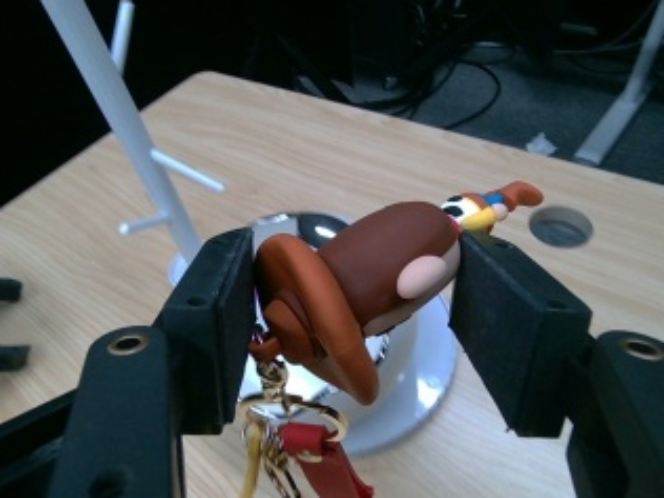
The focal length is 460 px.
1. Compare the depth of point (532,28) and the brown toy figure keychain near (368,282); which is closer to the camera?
It looks like the brown toy figure keychain near (368,282) is nearer.
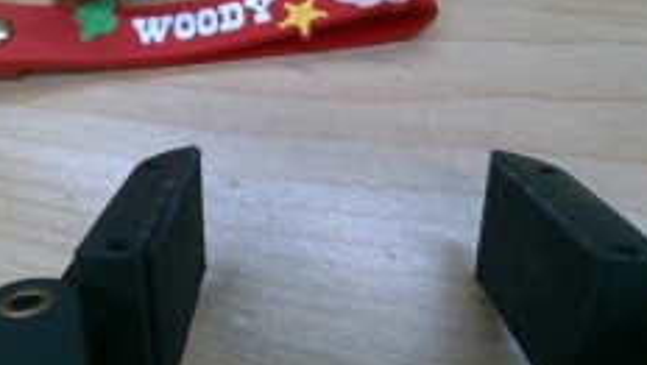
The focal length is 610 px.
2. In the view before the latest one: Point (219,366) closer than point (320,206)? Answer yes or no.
yes
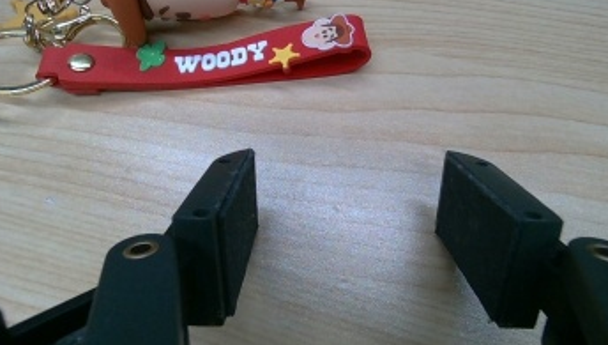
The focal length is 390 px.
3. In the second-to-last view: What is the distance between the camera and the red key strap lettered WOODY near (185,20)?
Around 13.5 centimeters.
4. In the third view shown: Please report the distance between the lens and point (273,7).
15.3 centimeters from the camera.
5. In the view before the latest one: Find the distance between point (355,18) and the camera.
Maybe 13.0 centimeters.
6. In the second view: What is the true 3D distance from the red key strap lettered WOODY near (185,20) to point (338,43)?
approx 3.5 centimeters
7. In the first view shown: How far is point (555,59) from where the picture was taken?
Close to 170.9 centimeters.
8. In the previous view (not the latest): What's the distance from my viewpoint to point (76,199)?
Approximately 11.9 centimeters.
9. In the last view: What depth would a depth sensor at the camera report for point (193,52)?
Approximately 13.6 centimeters.
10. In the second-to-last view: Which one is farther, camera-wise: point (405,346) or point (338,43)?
That's point (338,43).
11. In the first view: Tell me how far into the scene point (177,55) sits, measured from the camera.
About 117.3 centimeters.
